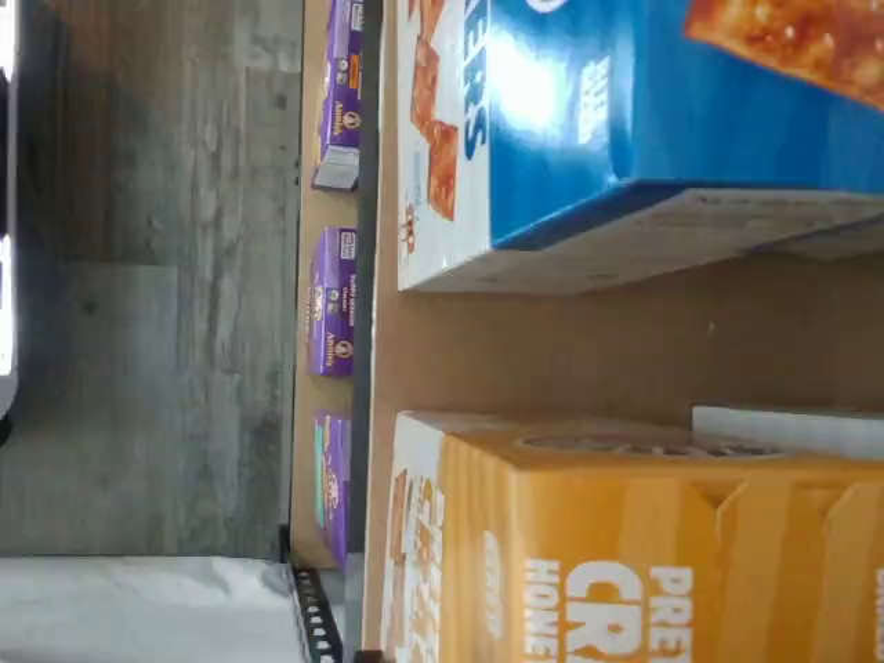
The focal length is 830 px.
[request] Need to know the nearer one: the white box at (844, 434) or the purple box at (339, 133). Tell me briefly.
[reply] The white box, it seems.
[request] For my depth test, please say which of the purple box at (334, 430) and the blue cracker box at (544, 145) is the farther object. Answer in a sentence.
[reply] The purple box is further.
